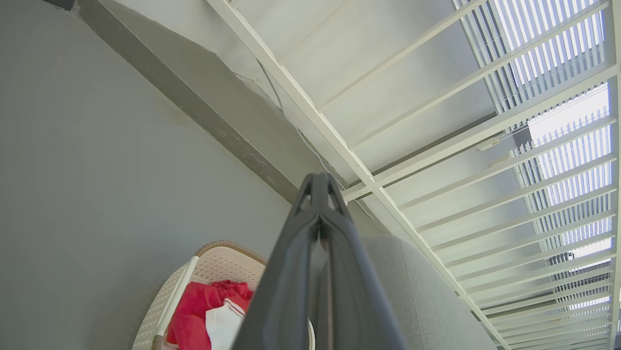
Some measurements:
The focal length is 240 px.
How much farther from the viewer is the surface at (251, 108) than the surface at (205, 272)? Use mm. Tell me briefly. The gap is 360 mm.
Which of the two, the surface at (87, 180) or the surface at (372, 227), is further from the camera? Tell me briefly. The surface at (372, 227) is the more distant one.
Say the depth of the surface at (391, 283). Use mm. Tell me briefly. I'd say 566 mm.
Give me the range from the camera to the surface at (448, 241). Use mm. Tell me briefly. Its depth is about 1195 mm.
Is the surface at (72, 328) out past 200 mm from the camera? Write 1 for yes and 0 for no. 1
